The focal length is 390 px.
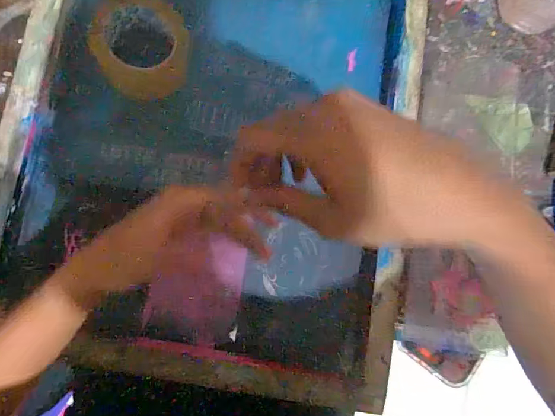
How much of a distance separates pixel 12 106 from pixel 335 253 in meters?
0.39

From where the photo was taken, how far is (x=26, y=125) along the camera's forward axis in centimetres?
40.2

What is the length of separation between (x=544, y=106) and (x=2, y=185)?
65.8cm

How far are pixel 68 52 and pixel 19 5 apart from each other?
0.10m

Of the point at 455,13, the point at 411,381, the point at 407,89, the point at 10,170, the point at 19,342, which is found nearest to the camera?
the point at 19,342

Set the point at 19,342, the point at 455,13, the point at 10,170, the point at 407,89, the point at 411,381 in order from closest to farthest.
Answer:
1. the point at 19,342
2. the point at 10,170
3. the point at 407,89
4. the point at 455,13
5. the point at 411,381

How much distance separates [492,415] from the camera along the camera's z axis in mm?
1100

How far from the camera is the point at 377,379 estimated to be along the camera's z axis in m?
0.43

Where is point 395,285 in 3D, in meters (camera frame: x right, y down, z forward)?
(0.129, 0.087, 0.458)

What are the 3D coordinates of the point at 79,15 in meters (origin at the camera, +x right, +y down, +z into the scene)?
(-0.229, -0.221, 0.431)

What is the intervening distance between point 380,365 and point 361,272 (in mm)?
99

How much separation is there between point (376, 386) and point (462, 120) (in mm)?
337

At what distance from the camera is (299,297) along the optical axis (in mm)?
460

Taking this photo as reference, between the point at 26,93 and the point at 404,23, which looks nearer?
the point at 26,93

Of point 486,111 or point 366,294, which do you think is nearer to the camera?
point 366,294

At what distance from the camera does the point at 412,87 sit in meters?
0.48

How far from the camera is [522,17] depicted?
0.56m

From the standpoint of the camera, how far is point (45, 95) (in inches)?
16.35

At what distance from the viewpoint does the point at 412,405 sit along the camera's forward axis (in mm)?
1262

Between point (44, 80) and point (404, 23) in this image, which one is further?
point (404, 23)

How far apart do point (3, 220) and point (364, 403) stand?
0.42m

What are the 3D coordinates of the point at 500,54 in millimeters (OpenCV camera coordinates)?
(287, -201, 551)

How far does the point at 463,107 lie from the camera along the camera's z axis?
0.53 m
